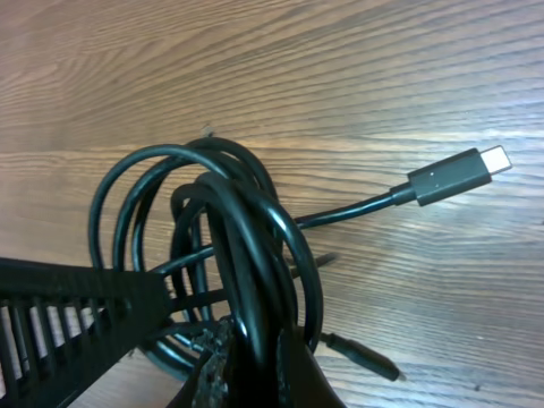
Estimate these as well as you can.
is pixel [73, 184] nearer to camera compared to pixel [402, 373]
no

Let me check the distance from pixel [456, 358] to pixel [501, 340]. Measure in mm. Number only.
32

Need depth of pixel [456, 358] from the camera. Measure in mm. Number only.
256

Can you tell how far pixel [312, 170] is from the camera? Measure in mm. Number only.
313

